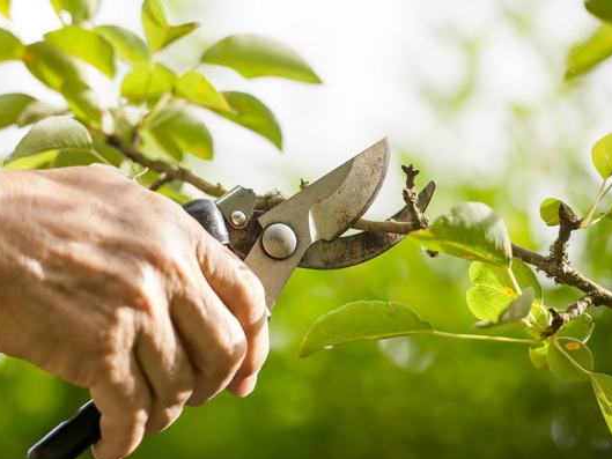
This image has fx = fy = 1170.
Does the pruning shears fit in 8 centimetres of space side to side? yes
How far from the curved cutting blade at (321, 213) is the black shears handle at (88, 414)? 13.9 centimetres
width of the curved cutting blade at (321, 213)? 2.7 centimetres
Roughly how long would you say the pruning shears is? 21.1 centimetres
